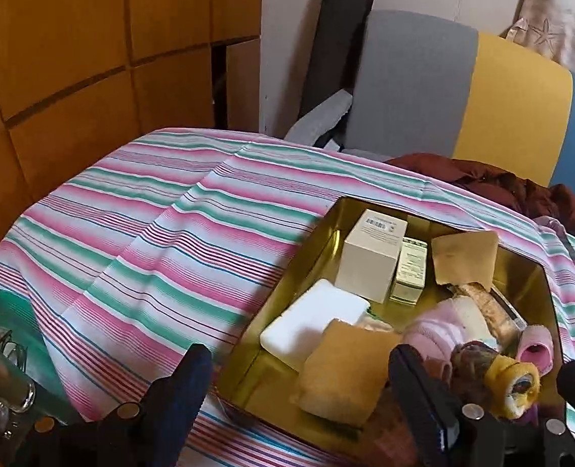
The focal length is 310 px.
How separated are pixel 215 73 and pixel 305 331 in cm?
107.3

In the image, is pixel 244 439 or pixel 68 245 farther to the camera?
pixel 68 245

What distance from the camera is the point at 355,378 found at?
0.178m

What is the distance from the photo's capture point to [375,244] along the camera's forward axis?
0.891 ft

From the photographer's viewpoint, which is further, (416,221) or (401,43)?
(401,43)

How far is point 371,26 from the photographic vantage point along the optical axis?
2.804ft

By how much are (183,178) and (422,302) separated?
39.4 cm

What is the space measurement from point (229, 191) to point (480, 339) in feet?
1.231

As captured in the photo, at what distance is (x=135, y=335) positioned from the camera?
256mm

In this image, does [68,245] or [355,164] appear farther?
[355,164]

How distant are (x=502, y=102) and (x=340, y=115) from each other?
1.759 ft

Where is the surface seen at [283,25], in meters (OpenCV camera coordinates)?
(-0.029, -0.912, 1.143)

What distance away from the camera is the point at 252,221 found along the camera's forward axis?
39.7 centimetres

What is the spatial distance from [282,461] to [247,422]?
39mm

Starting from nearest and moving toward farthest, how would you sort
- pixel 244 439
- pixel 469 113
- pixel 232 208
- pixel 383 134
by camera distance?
pixel 244 439 < pixel 232 208 < pixel 469 113 < pixel 383 134

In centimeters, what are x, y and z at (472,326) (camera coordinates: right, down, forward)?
(15.9, 7.7, 22.6)

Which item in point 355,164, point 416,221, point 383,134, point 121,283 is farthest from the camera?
point 383,134

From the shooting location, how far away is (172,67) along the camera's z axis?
79.5cm

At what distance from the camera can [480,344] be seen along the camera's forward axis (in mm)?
189

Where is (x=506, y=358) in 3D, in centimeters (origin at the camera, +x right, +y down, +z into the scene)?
(15.6, 8.5, 16.8)

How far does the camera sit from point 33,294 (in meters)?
0.278

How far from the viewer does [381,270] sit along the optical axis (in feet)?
0.859

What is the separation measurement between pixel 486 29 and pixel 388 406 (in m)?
1.285
